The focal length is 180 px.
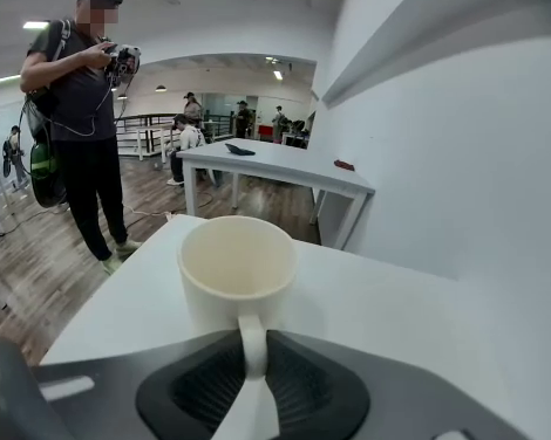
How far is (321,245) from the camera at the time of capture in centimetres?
146.8

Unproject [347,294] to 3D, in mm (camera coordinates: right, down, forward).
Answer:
(95, 93, 207)

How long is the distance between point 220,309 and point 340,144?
1.719 m

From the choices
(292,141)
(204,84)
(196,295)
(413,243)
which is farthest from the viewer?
(204,84)

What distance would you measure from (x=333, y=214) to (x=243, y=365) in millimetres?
1317

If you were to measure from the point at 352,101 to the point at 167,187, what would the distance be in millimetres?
2423

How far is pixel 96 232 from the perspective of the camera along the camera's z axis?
0.765m

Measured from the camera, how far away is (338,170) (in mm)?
962

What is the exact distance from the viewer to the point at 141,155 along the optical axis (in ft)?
10.938

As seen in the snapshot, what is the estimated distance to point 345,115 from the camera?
156.0cm

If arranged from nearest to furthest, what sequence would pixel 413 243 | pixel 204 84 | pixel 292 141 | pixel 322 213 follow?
pixel 413 243
pixel 322 213
pixel 292 141
pixel 204 84

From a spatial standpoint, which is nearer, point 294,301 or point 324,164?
point 294,301

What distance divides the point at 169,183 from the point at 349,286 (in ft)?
9.060

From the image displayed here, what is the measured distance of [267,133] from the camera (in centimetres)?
465.1

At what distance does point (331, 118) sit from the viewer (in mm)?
2240

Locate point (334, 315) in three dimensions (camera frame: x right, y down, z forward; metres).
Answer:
(0.069, 0.106, 0.177)

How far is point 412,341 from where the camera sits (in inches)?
6.10

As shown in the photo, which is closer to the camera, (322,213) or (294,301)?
(294,301)

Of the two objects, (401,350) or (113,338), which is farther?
(401,350)

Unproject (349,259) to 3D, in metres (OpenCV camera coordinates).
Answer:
(0.122, 0.061, 0.272)

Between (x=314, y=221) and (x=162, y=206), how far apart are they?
170.6cm

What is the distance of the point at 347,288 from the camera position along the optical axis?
21.6 centimetres

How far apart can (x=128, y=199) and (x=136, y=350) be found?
2.462 meters
